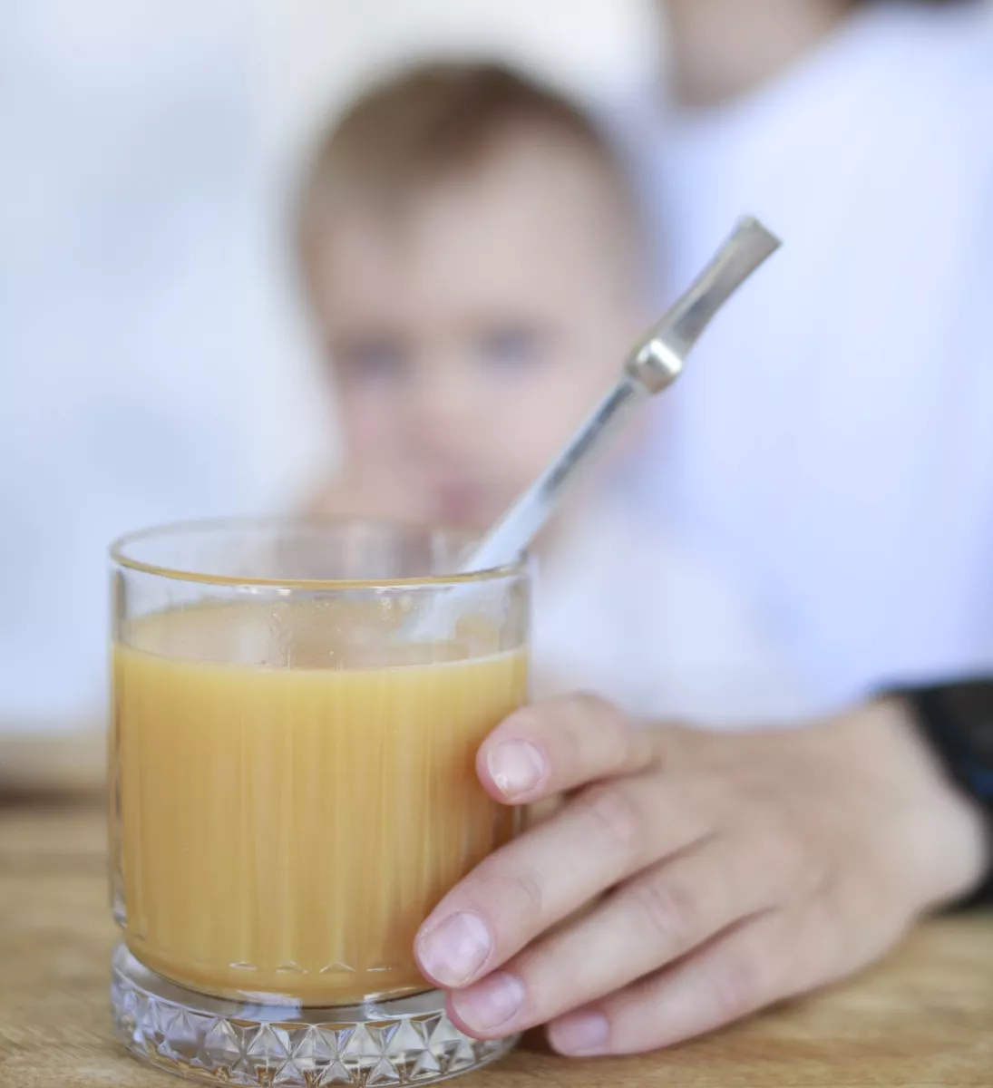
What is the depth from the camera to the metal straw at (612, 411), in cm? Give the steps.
Edges: (767, 229), (424, 640)
Physical size across the line of sight ≈ 9.5 cm
Size in pixels = sqrt((767 - 424)^2 + (640 - 229)^2) = 535 px
Focal length ≈ 2920 px
Depth = focal length * physical size / size in pixels = 2920 * 9.5 / 535 = 51.9 cm
